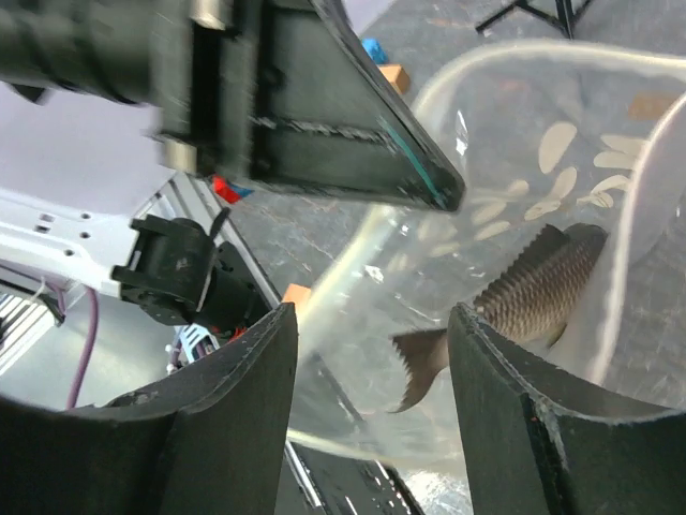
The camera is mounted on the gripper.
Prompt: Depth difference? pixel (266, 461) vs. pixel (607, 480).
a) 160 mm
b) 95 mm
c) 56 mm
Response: c

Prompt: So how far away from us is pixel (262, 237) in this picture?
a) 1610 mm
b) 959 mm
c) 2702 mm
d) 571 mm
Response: d

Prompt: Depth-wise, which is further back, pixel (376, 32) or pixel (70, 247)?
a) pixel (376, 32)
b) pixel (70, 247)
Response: a

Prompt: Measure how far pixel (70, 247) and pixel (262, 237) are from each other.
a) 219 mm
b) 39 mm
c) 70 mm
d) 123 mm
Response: a

